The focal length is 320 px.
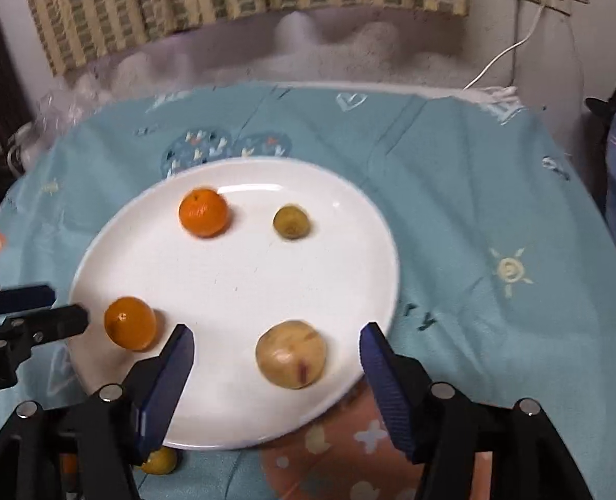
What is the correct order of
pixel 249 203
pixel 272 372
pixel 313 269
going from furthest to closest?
pixel 249 203
pixel 313 269
pixel 272 372

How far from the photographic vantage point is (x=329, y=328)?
0.206 m

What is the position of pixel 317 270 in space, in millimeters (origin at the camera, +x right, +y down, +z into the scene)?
(7, 15, 239)

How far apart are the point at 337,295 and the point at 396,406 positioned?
145mm

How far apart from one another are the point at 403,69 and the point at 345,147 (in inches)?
27.81

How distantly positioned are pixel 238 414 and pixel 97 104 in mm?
1377

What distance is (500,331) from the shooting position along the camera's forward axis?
0.185 meters

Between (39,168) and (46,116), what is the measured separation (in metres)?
0.637

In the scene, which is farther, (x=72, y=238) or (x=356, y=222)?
(x=72, y=238)

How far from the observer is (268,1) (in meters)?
0.667

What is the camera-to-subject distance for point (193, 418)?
0.169 meters

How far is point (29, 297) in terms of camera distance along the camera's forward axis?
0.155 meters

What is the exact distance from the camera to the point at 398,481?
140 millimetres

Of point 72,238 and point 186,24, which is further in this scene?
point 186,24

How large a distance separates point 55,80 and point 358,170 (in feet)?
4.841

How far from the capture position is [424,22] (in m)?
0.696

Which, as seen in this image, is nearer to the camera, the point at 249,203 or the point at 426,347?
the point at 426,347

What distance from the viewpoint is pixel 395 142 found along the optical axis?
338mm

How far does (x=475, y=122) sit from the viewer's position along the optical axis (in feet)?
1.159

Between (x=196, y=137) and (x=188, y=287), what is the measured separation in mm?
237

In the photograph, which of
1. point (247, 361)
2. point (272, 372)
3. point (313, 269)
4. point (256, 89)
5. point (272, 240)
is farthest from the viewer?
point (256, 89)

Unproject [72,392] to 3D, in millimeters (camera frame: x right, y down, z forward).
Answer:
(-187, 117, 185)

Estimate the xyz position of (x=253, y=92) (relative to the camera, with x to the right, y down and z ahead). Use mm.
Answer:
(-86, -259, 472)
